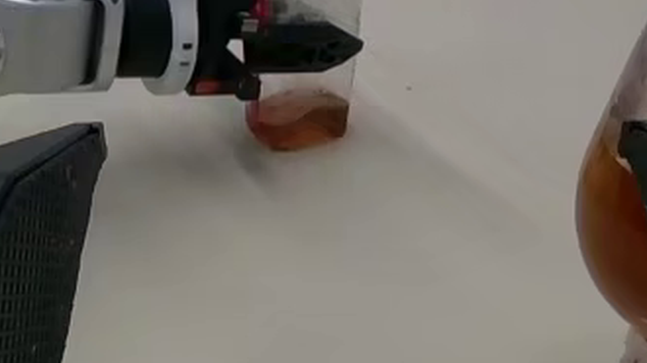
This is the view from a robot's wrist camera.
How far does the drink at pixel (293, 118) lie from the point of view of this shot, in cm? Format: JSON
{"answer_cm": 41.8}
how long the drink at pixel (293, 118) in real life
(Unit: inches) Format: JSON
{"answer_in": 2.2}
